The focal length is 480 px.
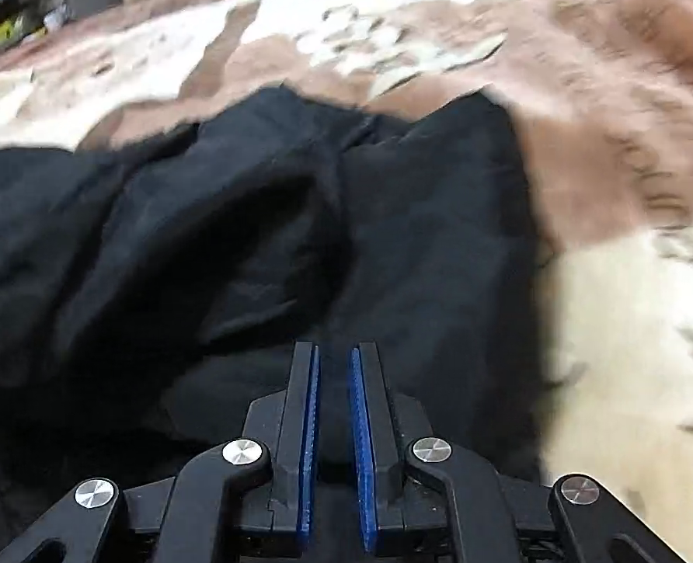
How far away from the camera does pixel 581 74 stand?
34.0 cm

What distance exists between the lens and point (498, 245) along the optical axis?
196mm

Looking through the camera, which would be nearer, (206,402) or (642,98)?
(206,402)

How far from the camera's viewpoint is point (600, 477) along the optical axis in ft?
0.581

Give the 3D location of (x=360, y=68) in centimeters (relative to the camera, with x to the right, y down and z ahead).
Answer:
(1.5, -21.2, 44.6)

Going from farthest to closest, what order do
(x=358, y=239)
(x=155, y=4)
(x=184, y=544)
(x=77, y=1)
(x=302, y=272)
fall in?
(x=77, y=1) → (x=155, y=4) → (x=358, y=239) → (x=302, y=272) → (x=184, y=544)

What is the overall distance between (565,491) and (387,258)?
14.5 centimetres

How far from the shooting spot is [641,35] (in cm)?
35.2

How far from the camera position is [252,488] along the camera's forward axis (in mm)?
73

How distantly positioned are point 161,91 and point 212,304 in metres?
0.470

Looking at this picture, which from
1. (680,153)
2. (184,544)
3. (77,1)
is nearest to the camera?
(184,544)

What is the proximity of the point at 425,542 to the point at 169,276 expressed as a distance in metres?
0.149

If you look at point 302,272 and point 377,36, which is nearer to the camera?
point 302,272

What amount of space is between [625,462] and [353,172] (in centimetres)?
18.7

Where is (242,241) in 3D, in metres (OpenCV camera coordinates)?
(-0.042, -0.016, 0.192)

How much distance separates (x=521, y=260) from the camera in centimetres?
19.7

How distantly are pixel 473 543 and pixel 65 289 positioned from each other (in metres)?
0.180

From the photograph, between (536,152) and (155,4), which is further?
(155,4)

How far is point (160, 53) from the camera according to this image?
0.676 metres

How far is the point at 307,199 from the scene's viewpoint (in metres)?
0.190

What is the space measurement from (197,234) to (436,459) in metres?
0.135

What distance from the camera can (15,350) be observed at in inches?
6.40

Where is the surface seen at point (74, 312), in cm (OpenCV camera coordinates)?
(-10.9, 1.5, 17.1)
